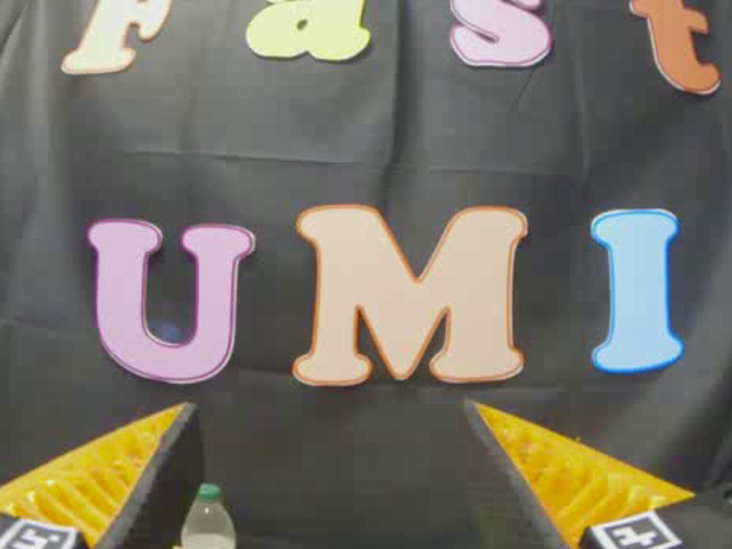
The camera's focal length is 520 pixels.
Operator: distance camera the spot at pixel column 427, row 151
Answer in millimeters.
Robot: About 774 millimeters from the camera.
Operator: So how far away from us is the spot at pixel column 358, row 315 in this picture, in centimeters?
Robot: It's 76.5 centimeters away.
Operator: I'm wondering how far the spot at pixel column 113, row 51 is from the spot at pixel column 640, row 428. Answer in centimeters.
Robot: The distance is about 120.9 centimeters.
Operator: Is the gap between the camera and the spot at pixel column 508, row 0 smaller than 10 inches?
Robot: No
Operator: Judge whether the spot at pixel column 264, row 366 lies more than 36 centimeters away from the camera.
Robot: Yes
